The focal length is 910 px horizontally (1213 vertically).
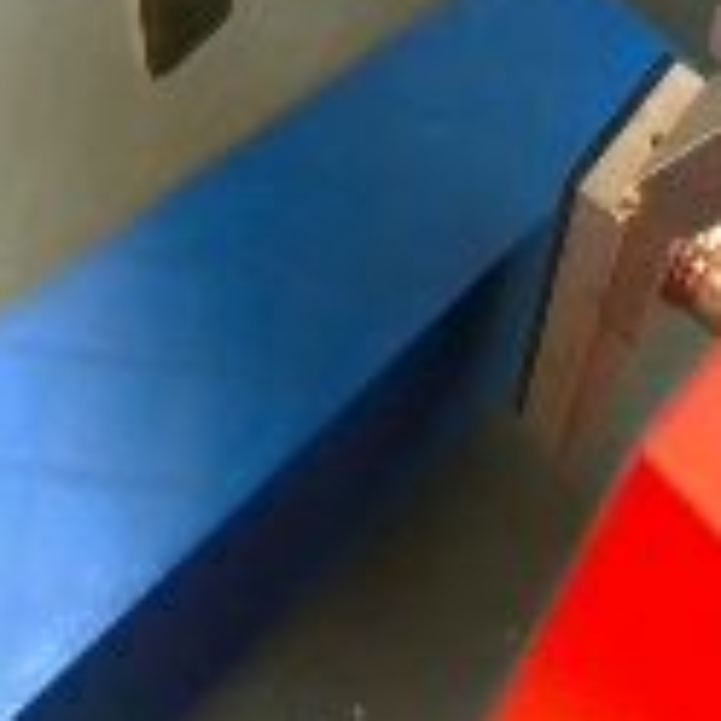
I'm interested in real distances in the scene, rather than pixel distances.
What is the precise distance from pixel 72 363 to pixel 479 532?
74mm

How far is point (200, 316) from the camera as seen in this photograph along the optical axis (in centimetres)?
12.1

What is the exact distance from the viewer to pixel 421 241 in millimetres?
133

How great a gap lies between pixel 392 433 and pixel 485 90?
0.046 metres

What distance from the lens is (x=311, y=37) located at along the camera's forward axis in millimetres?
210

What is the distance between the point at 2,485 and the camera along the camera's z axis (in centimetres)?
10.5

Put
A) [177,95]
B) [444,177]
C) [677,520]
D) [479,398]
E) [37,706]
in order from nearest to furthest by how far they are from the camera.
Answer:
[677,520], [37,706], [444,177], [479,398], [177,95]

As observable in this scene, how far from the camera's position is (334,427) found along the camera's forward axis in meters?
0.119

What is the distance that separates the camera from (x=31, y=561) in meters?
0.101

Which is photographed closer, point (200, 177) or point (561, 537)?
point (200, 177)

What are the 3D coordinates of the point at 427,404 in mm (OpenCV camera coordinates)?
(10, 5, 143)

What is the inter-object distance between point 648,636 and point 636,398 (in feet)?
0.444

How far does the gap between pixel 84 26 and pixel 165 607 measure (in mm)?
128

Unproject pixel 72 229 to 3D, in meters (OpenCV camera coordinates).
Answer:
(-0.056, -0.019, 0.173)

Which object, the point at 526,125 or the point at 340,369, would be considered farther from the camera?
the point at 526,125

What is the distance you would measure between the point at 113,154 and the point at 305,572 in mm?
83

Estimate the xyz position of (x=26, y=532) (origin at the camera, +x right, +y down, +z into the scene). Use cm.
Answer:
(-3.9, 1.5, 10.3)

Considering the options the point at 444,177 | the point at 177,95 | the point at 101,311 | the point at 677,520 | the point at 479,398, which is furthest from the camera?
the point at 177,95

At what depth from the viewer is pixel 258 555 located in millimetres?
122

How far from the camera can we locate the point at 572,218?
4.40 inches

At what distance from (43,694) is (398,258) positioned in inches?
2.57

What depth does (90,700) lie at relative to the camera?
105 mm

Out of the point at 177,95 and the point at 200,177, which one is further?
the point at 177,95
